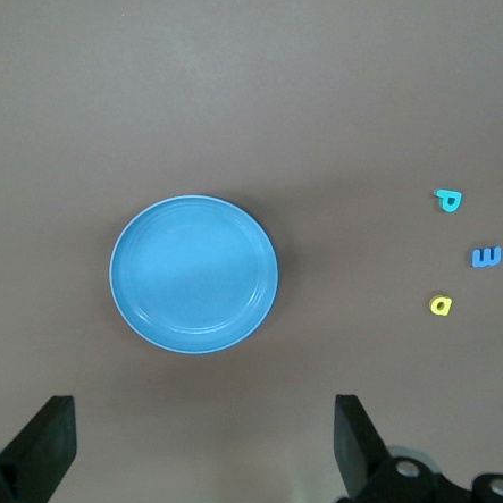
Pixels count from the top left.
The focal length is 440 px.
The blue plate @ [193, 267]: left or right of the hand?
Left.
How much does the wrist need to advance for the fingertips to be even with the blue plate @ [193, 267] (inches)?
14.6in.
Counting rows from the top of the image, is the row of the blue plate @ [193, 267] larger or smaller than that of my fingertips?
Smaller.
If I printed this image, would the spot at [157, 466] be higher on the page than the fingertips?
No.
